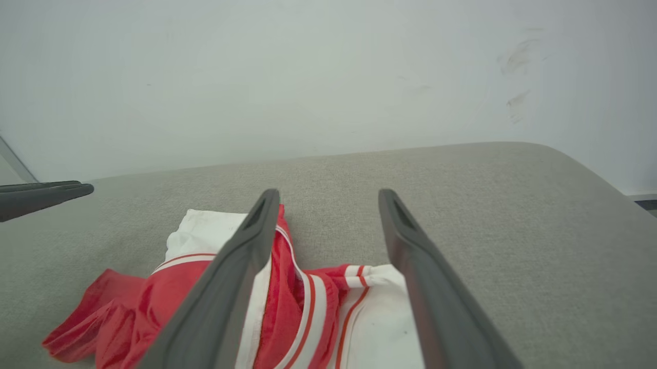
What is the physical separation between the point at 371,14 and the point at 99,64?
64.1 centimetres

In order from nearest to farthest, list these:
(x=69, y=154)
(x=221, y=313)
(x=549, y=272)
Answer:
(x=221, y=313), (x=549, y=272), (x=69, y=154)

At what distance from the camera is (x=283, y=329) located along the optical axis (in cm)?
17.3

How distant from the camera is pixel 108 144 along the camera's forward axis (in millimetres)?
694

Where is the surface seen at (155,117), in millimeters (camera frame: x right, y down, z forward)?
(-442, -165, 637)

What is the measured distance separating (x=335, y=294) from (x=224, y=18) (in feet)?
1.872

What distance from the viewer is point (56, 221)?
410 millimetres

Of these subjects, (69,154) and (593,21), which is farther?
(69,154)

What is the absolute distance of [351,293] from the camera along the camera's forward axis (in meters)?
0.224

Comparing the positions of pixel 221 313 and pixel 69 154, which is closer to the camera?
pixel 221 313

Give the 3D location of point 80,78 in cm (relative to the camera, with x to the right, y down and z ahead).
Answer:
(-61.7, -25.8, 59.7)

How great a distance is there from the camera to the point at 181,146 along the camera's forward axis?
2.221 ft

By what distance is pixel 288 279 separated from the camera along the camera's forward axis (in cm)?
19.3

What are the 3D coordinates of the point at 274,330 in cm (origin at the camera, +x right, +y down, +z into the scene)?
(-3.6, 10.5, 17.3)

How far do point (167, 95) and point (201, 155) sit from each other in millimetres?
168

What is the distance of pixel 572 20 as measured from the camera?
0.453 meters

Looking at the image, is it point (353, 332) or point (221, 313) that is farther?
point (353, 332)

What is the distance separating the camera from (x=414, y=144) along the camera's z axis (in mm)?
619

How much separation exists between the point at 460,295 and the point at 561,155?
0.483m

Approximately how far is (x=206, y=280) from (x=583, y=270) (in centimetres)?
31.8

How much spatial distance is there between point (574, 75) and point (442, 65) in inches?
11.26

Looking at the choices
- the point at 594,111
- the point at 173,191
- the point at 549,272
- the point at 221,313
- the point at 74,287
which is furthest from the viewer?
the point at 594,111

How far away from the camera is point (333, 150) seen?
645 millimetres
